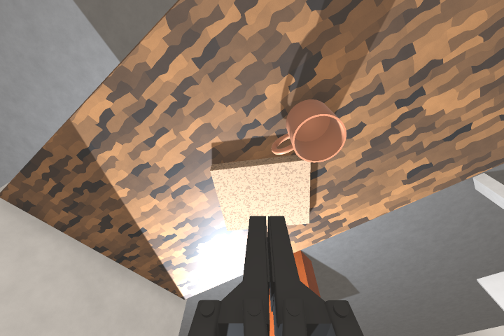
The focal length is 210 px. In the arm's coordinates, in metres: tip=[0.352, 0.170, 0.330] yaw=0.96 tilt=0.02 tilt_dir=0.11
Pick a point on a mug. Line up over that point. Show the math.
Mug: at (314, 133)
Spot straight below the gripper: (256, 91)
Error right in the picture ~ 0.108 m
Error up in the picture ~ -0.077 m
Picture right, in the arm's axes = (cos(yaw), sin(yaw)) = (cos(0.96), sin(0.96)) = (0.574, 0.819)
Picture up, in the arm's axes = (-sin(yaw), cos(yaw)) = (-0.819, 0.574)
Move = error right * picture right + error up * picture up = 0.108 * (0.574, 0.819) + (-0.077) * (-0.819, 0.574) = (0.125, 0.044) m
Goal = tip + move = (0.352, 0.170) + (0.125, 0.044) = (0.477, 0.214) m
Distance to move = sqrt(0.125**2 + 0.044**2) = 0.133 m
Already lined up (within 0.02 m)? 0.133 >= 0.02, so no
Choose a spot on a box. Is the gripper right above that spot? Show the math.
Box: at (263, 189)
Spot straight below the gripper: (256, 91)
Error right in the picture ~ 0.013 m
Error up in the picture ~ -0.195 m
Picture right, in the arm's axes = (cos(yaw), sin(yaw)) = (cos(0.96), sin(0.96)) = (0.574, 0.819)
Picture up, in the arm's axes = (-sin(yaw), cos(yaw)) = (-0.819, 0.574)
Move = error right * picture right + error up * picture up = 0.013 * (0.574, 0.819) + (-0.195) * (-0.819, 0.574) = (0.167, -0.101) m
Goal = tip + move = (0.352, 0.170) + (0.167, -0.101) = (0.519, 0.069) m
Distance to move = sqrt(0.167**2 + (-0.101)**2) = 0.195 m
Lined up (within 0.02 m)? 0.195 >= 0.02, so no
